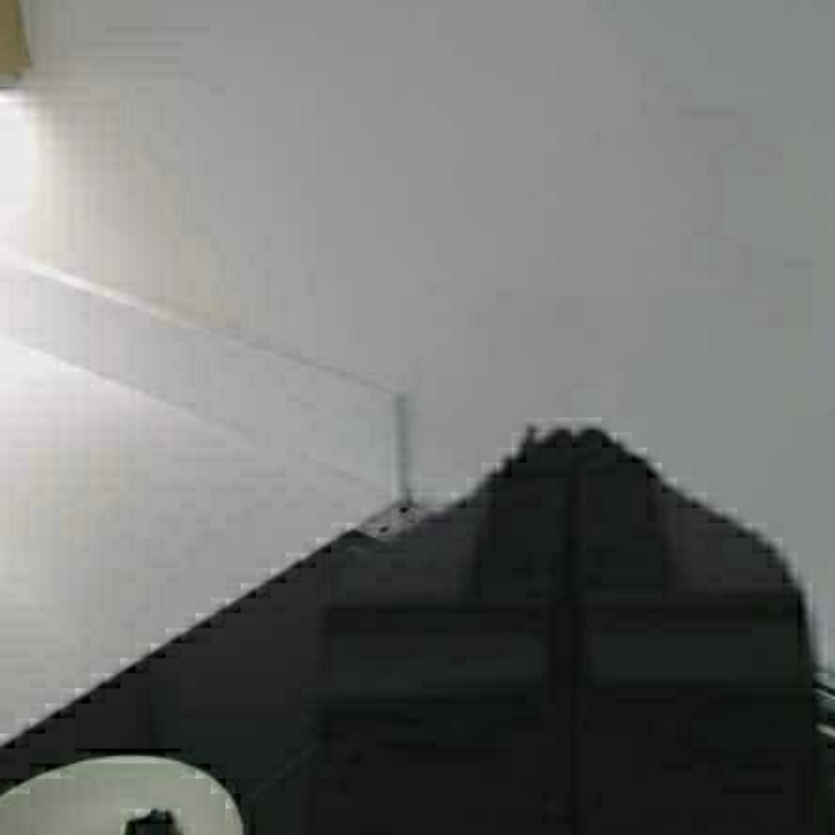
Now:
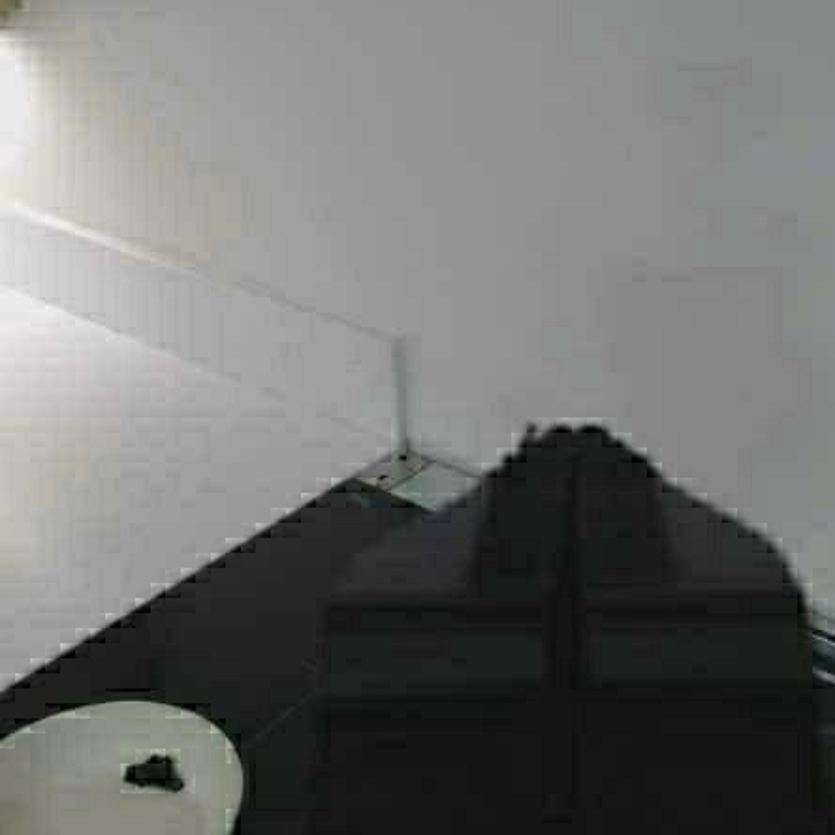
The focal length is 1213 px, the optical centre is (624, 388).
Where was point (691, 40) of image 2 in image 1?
[693, 96]
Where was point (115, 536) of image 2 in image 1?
[114, 595]
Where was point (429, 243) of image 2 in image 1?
[432, 299]
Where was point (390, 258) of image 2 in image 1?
[392, 314]
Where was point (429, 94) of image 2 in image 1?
[432, 151]
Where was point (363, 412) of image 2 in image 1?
[365, 468]
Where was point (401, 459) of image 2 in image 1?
[402, 512]
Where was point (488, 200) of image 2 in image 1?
[490, 255]
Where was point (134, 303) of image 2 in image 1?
[136, 360]
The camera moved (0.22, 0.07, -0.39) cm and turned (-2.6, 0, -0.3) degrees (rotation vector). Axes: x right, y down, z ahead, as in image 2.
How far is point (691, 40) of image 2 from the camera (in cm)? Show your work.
Same point in image 1: (693, 96)
Lens distortion: small
With the camera's turn undone = (693, 96) rotated by (2.6, 0, 0.3) degrees = (696, 37)
Shift in x = 696 - 691 = 5 px, too small to triangulate
Depth by eye ~ 74.4 cm
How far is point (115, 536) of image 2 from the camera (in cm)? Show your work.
Same point in image 1: (114, 595)
Lens distortion: small
With the camera's turn undone = (114, 595) rotated by (2.6, 0, 0.3) degrees = (116, 536)
Shift in x = 116 - 115 = 1 px, too small to triangulate
Depth by eye ~ 89.8 cm
